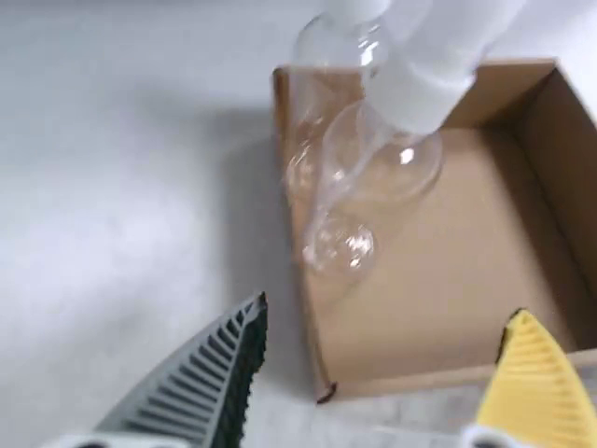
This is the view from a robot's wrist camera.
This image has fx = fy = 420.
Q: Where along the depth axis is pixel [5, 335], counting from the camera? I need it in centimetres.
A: 18.2 cm
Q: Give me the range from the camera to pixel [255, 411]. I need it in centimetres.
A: 18.0 cm
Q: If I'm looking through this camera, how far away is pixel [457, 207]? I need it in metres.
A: 0.237 m
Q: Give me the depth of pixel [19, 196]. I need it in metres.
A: 0.211 m
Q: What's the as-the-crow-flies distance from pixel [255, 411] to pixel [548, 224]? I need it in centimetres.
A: 18.7 cm
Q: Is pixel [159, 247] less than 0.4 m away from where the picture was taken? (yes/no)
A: yes
